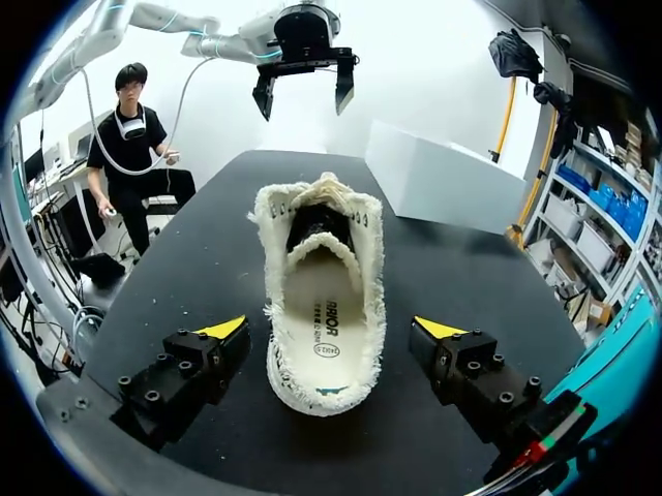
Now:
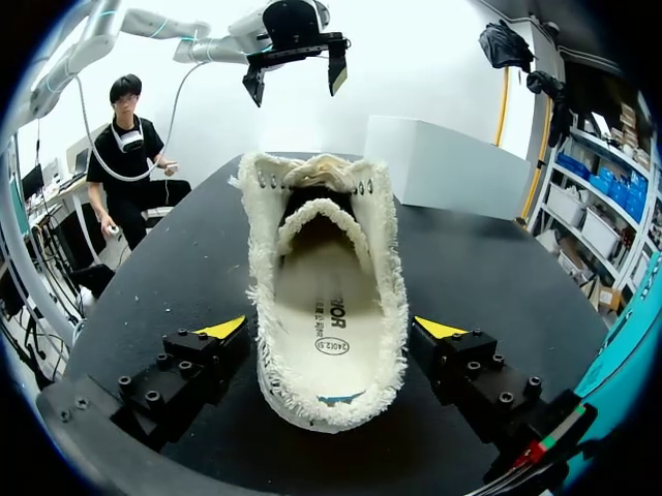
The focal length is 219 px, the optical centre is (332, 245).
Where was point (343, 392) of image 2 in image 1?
[333, 385]
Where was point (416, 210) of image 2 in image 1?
[411, 222]
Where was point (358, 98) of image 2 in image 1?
[363, 99]
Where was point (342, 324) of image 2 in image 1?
[335, 333]
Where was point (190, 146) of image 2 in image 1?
[194, 138]
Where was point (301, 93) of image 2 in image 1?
[307, 91]
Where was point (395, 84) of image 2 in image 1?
[401, 87]
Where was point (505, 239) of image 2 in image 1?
[495, 254]
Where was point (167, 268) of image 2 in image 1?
[180, 271]
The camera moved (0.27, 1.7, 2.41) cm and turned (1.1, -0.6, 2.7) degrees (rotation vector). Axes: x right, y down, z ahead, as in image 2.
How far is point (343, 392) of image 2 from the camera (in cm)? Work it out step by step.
Match in image 1: (333, 385)
Lens distortion: too large to triangulate
Depth by eye ~ 7.5 cm
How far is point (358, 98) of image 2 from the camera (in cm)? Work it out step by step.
Match in image 1: (363, 99)
Lens distortion: too large to triangulate
Depth by eye ~ 124.5 cm
